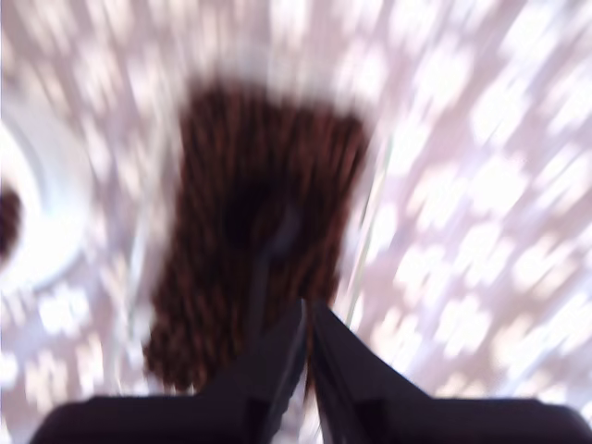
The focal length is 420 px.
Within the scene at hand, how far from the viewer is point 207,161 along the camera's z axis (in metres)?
0.228

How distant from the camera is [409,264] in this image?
0.273 meters

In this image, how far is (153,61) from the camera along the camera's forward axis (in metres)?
0.264

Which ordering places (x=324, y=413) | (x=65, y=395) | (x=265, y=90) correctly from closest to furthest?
(x=324, y=413) → (x=265, y=90) → (x=65, y=395)

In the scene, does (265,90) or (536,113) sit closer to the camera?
(265,90)

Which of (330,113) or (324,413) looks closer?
(324,413)

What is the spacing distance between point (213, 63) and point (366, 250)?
153 mm

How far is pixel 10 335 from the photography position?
0.282 meters

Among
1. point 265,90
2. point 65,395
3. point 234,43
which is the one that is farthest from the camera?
point 65,395

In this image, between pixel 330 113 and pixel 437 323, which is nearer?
pixel 330 113

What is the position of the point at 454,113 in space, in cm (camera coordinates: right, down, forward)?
(9.5, -6.9, 26.2)

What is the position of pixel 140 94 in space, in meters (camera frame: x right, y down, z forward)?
(-0.103, -0.082, 0.267)

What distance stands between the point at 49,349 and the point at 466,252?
28.5cm

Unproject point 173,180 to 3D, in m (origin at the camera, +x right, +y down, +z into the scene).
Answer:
(-0.083, -0.028, 0.269)

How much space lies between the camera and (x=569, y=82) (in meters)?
0.256

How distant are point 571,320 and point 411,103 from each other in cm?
17.4

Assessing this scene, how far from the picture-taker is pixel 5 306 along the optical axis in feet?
0.920

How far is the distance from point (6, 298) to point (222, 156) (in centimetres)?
18.5

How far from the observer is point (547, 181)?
0.265 metres

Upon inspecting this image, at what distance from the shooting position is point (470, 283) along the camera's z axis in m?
0.273

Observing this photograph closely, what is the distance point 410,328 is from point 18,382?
0.267m

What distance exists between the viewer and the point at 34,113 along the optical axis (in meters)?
0.263

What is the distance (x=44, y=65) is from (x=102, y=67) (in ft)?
0.123
